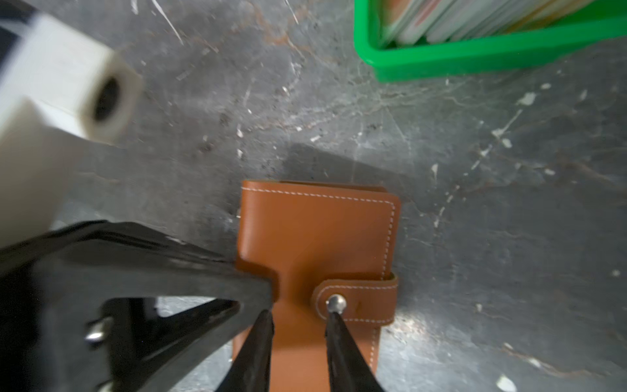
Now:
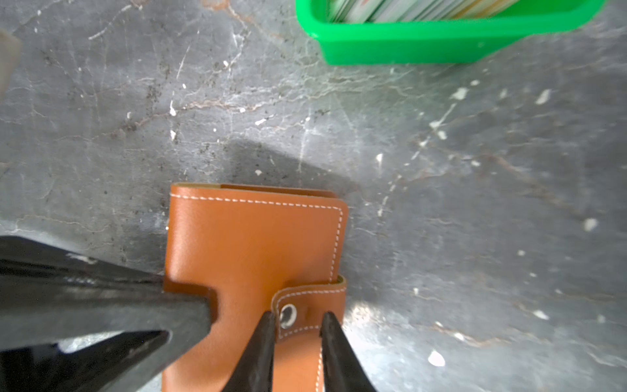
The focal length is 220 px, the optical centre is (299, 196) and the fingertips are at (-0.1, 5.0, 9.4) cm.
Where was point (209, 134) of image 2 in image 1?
[270, 151]
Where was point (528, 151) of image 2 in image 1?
[620, 157]
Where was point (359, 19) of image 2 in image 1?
[411, 38]
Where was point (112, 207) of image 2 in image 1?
[191, 214]
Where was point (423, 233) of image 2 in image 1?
[487, 246]
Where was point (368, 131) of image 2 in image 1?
[422, 142]
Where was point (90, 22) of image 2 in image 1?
[179, 66]
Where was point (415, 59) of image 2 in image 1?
[472, 69]
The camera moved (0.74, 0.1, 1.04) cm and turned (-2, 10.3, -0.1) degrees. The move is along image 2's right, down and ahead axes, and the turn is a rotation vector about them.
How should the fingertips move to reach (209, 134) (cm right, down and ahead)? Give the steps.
Match in image 1: (270, 151)
Lens distortion: small
With the camera's turn undone = (270, 151) rotated by (2, -10.3, 0.1) degrees = (228, 141)
Shift in x = 228 - 209 = 19 px
Pixels from centre = 228 - 299 = -71 px
Depth = (focal length × move right - pixels from centre × move ahead) / shift = (220 × 0.74 - (-71) × 1.04) / 19 = (162.8 - (-73.84)) / 19 = 236.64 / 19 = 12.5 cm
Right of the camera ≈ -5.2 cm
Down from the camera ≈ -3.3 cm
From the fingertips = (right, down, depth) - fingertips = (-5.2, -3.3, 12.5) - (-0.1, 5.0, 9.4) = (-5.1, -8.3, 3.1) cm
Between the fingers? no
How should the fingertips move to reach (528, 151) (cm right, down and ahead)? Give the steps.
Match in image 1: (620, 157)
Lens distortion: small
With the camera's turn undone = (620, 157) rotated by (2, -10.3, 0.1) degrees = (522, 158)
Shift in y = 158 - 151 = 7 px, too small to triangulate
Depth ≈ 10.7 cm
Right of the camera = (x - centre x) × depth / focal length = (528 - 299) × 10.7 / 220 = 11.1 cm
Down from the camera = (y - centre y) × depth / focal length = (151 - 196) × 10.7 / 220 = -2.2 cm
From the fingertips = (right, down, depth) - fingertips = (11.1, -2.2, 10.7) - (-0.1, 5.0, 9.4) = (11.2, -7.2, 1.3) cm
Between the fingers? no
